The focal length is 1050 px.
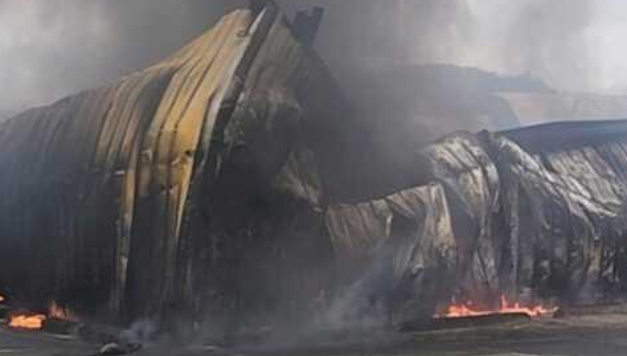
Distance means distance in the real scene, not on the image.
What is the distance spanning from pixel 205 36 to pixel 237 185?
86.7 inches

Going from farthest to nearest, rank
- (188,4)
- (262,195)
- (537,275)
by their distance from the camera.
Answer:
(188,4)
(537,275)
(262,195)

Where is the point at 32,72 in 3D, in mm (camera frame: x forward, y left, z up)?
(18274, 4914, 1850)

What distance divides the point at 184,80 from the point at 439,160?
3.35m

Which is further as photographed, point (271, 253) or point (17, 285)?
point (17, 285)

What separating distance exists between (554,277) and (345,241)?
318 cm

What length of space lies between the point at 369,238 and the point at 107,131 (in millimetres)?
3061

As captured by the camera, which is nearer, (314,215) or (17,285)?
(314,215)

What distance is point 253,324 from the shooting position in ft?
34.7

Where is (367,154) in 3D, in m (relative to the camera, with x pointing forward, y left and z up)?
(11.92, -0.61, 0.27)

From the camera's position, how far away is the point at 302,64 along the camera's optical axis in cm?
1132

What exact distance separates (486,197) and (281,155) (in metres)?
3.03

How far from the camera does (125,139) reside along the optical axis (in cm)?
1095

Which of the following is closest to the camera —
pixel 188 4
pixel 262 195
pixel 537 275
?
pixel 262 195

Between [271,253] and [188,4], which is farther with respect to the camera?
[188,4]

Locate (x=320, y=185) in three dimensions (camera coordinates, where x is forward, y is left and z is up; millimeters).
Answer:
(11082, -77, -84)

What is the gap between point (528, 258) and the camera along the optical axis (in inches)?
502

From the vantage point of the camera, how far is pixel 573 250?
13.1 metres

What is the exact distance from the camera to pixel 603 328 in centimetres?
1136

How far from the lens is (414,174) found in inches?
482

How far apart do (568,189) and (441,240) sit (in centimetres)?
238

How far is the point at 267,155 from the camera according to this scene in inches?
416

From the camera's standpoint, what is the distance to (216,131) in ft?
33.5
